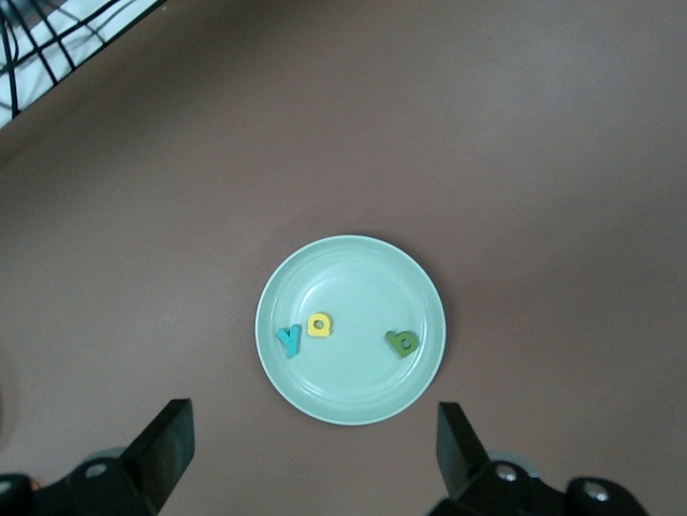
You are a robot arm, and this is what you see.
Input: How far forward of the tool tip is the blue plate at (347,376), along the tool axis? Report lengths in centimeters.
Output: approx. 28.0 cm
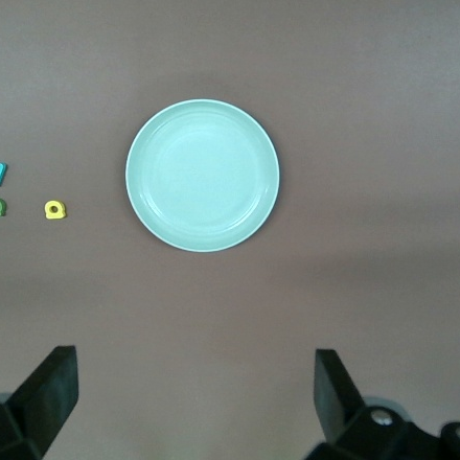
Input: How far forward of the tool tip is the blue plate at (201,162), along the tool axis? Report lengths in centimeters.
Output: approx. 38.8 cm
